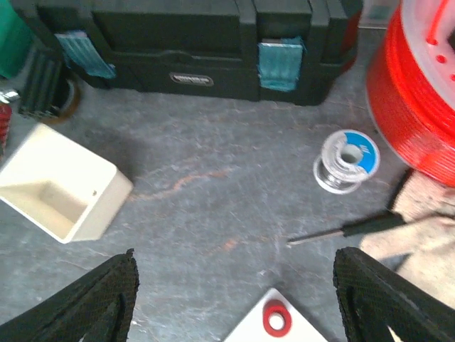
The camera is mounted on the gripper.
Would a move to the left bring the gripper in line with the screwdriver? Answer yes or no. No
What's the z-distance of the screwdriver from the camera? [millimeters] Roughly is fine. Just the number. 335
